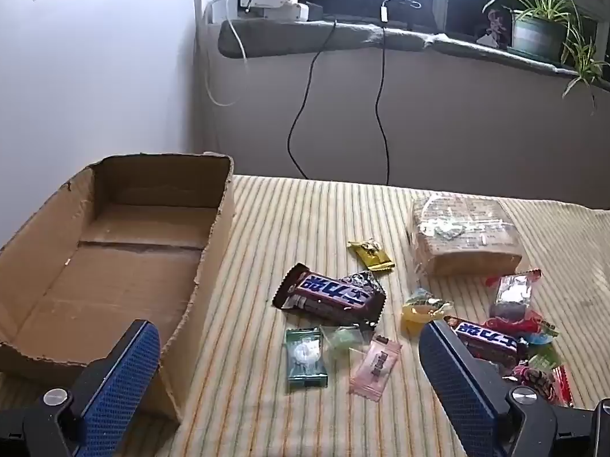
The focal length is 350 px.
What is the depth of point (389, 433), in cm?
17.9
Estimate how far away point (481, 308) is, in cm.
26.5
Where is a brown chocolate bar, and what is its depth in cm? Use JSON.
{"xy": [329, 297], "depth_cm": 25.3}
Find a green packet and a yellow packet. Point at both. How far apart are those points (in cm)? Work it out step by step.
Green packet: pixel (306, 356), depth ≈ 22.3 cm
Yellow packet: pixel (371, 255), depth ≈ 31.2 cm
Difference across the image ≈ 8.7 cm
Depth difference = 31.2 - 22.3 = 8.9 cm
Total distance = √(difference across the image² + depth difference²) = √(8.7² + 8.9²) = 12.4 cm
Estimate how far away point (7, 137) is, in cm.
23.9
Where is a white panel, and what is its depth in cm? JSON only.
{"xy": [27, 63], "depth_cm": 24.0}
